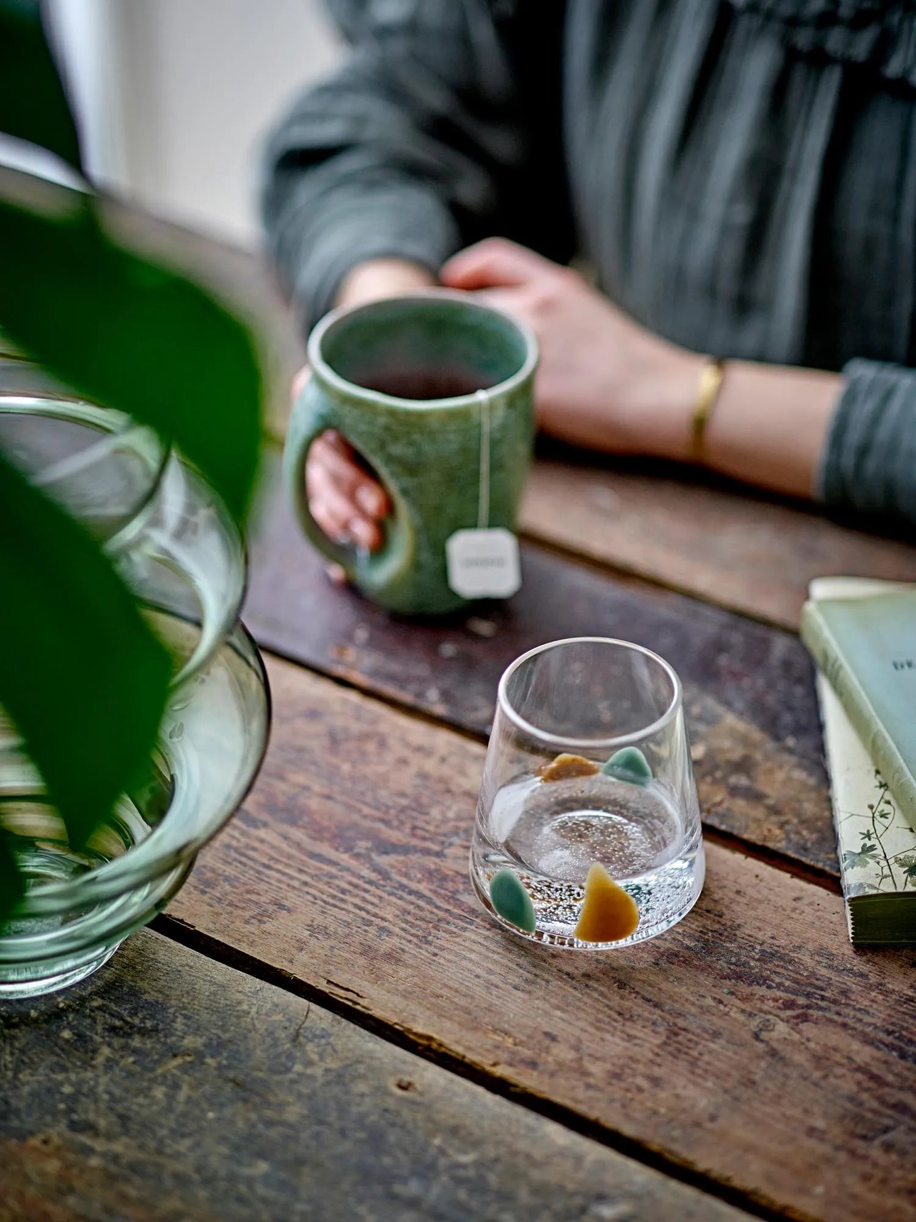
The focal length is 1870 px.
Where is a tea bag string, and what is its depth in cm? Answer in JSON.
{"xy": [484, 462], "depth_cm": 71.7}
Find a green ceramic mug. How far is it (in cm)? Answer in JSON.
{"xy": [420, 431], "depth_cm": 70.1}
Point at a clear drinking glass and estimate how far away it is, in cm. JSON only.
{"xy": [588, 798], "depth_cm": 65.4}
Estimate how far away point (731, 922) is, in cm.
63.6
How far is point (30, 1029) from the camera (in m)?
0.599
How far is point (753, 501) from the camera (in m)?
0.827
